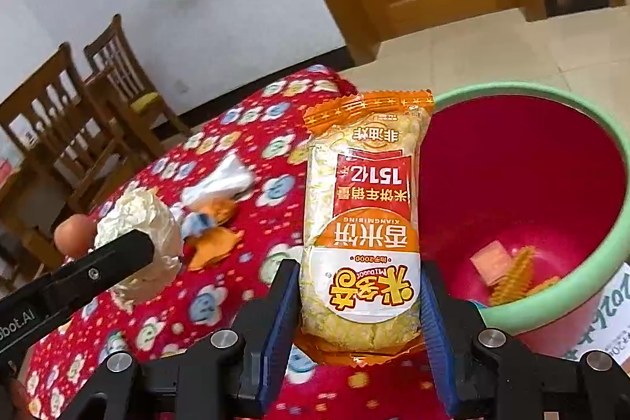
Teleop here, how wide is the orange snack wrapper located at (358, 281) so I can set the jaws?
about 3.6 centimetres
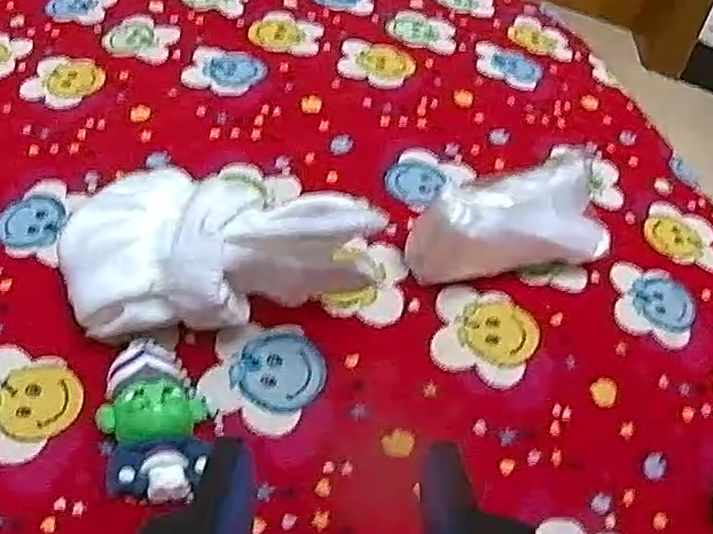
Teleop here, how wide is the bundled white cloth glove located at (159, 251) so I can set the jaws?
about 4.1 centimetres
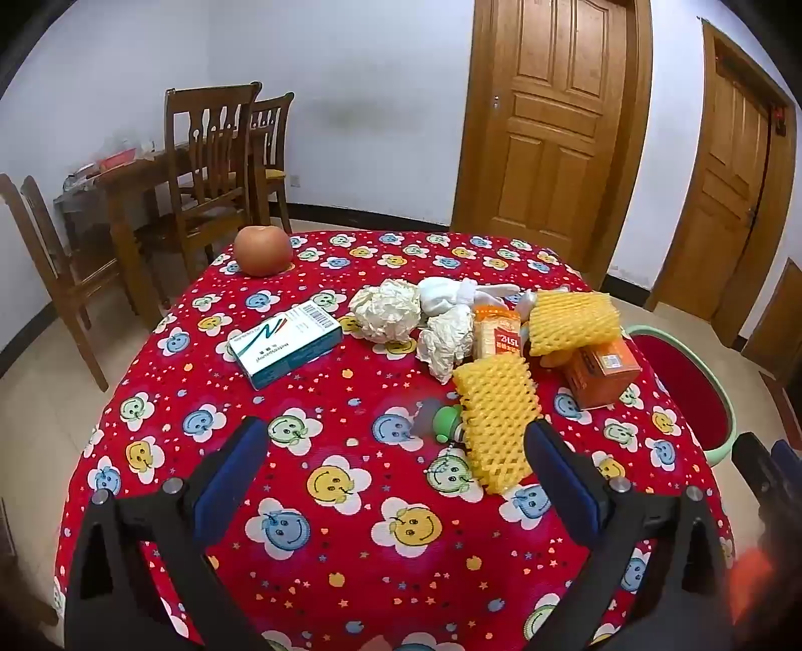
Teleop here, how wide is the white wrapper located at (385, 310) so I can set the jaws?
about 5.5 centimetres
